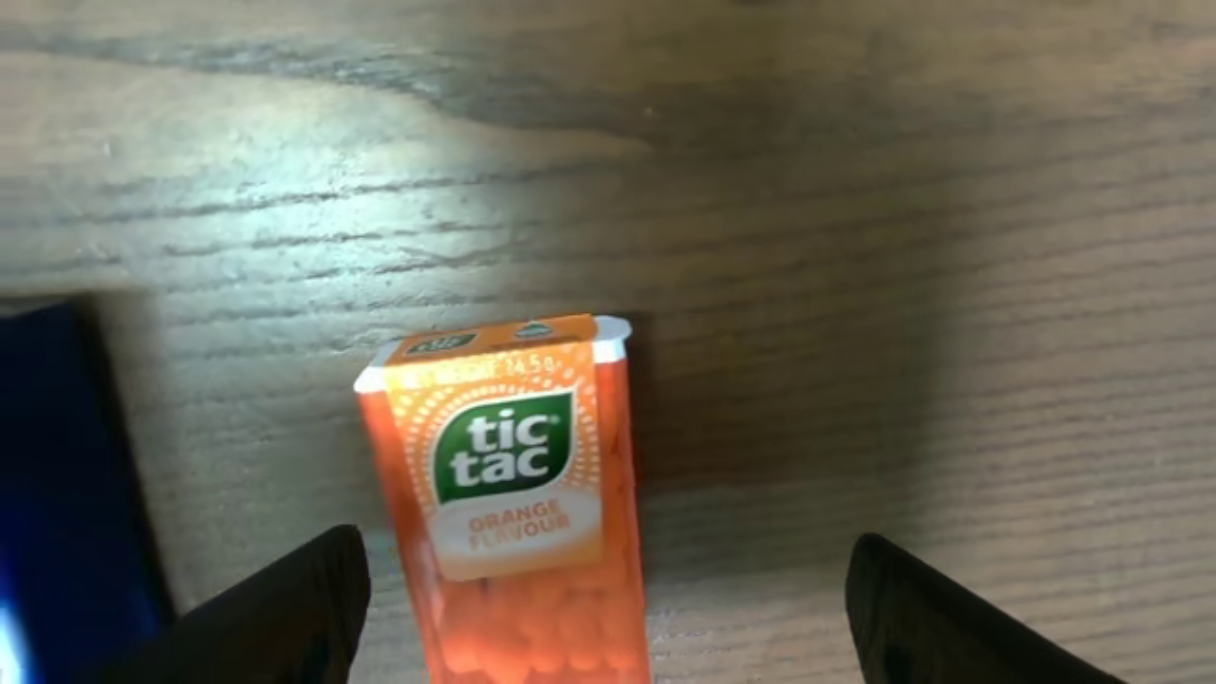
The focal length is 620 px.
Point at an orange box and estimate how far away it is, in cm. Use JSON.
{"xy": [496, 401], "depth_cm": 8.5}
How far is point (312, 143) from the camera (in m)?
0.088
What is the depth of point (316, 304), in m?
0.094
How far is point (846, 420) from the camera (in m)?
0.111
